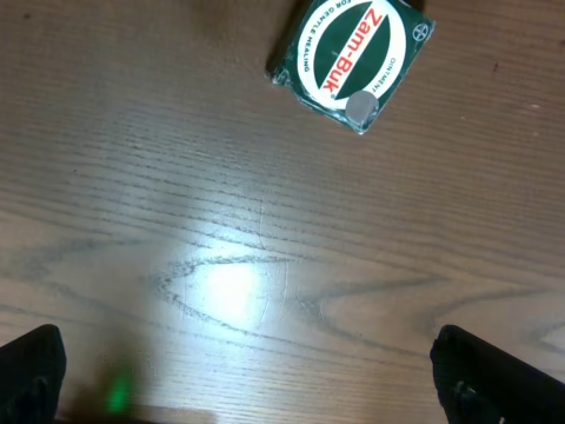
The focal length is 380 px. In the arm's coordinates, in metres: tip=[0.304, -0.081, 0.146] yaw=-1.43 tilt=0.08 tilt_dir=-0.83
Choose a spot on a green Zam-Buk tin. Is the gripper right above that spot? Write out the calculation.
Green Zam-Buk tin: at (358, 39)
Going straight down, the gripper lands at: (229, 165)
Error right in the image: about 0.063 m
Error up in the image: about 0.073 m
Image right, in the arm's axes = (cos(yaw), sin(yaw)) = (cos(-1.43), sin(-1.43)) = (0.140, -0.990)
Image up, in the arm's axes = (-sin(yaw), cos(yaw)) = (0.990, 0.140)
Move = error right * image right + error up * image up = 0.063 * (0.140, -0.990) + 0.073 * (0.990, 0.140) = (0.081, -0.052) m
Goal = tip + move = (0.304, -0.081) + (0.081, -0.052) = (0.385, -0.133) m
Distance to move = sqrt(0.081^2 + (-0.052)^2) = 0.096 m
Lined up (within 0.02 m)? 0.096 >= 0.02, so no
